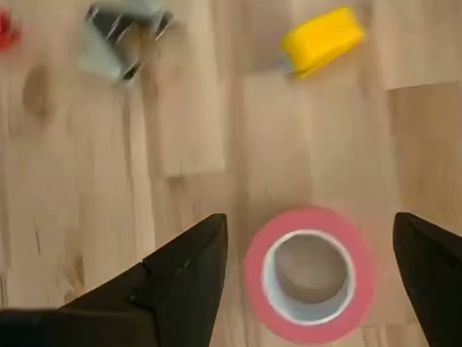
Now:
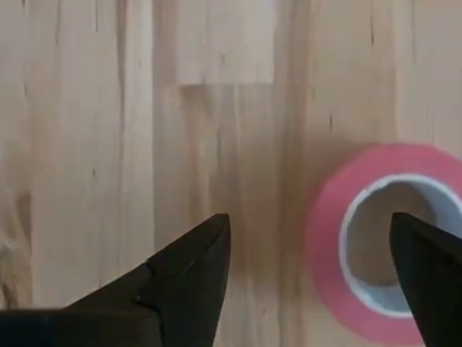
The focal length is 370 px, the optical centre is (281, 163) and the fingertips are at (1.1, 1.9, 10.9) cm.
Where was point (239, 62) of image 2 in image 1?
[201, 157]
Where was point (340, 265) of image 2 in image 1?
[265, 291]
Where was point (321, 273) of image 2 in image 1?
[254, 296]
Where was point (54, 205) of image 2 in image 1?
[96, 263]
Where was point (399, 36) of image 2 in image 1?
[308, 129]
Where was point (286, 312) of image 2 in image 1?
[248, 323]
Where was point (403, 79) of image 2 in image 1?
[313, 158]
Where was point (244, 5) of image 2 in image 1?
[201, 118]
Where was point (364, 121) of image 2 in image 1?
[289, 190]
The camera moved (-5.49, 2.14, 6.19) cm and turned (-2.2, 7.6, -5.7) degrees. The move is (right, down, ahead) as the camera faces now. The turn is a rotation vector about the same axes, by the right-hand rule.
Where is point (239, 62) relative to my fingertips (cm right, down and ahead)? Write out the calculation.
Same point in image 1: (201, 157)
Lens distortion: small
Corrected for the turn = (201, 157) rotated by (2.2, -7.6, 5.7) degrees = (149, 132)
Disparity in x = 149 − 239 = -90 px
Pixels from centre = 149 − 281 = -132 px
Depth = (focal length × move right − pixels from centre × move ahead) ÷ disparity = (370 × (-5.49) − (-132) × 6.19) ÷ (-90) = (-2031.3 − (-817.08)) ÷ (-90) = -1214.22 ÷ (-90) = 13.5 cm
Right of the camera = (x − centre x) × depth ÷ focal length = (239 − 281) × 13.5 ÷ 370 = -1.5 cm
Down from the camera = (y − centre y) × depth ÷ focal length = (62 − 163) × 13.5 ÷ 370 = -3.7 cm
Offset = (right, down, depth) − fingertips = (-1.5, -3.7, 13.5) − (1.1, 1.9, 10.9) = (-2.6, -5.6, 2.6) cm
Between the fingers? no
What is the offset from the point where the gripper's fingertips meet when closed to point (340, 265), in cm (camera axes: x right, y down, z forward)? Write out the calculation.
Same point in image 1: (265, 291)
Lens distortion: small
Corrected for the turn = (265, 291) rotated by (2.2, -7.6, 5.7) degrees = (204, 273)
Disparity in x = 204 − 340 = -136 px
Pixels from centre = 204 − 281 = -77 px
Depth = (focal length × move right − pixels from centre × move ahead) ÷ disparity = (370 × (-5.49) − (-77) × 6.19) ÷ (-136) = (-2031.3 − (-476.63)) ÷ (-136) = -1554.67 ÷ (-136) = 11.4 cm
Right of the camera = (x − centre x) × depth ÷ focal length = (340 − 281) × 11.4 ÷ 370 = 1.8 cm
Down from the camera = (y − centre y) × depth ÷ focal length = (265 − 163) × 11.4 ÷ 370 = 3.1 cm
Offset = (right, down, depth) − fingertips = (1.8, 3.1, 11.4) − (1.1, 1.9, 10.9) = (0.7, 1.2, 0.5) cm
Between the fingers? maybe
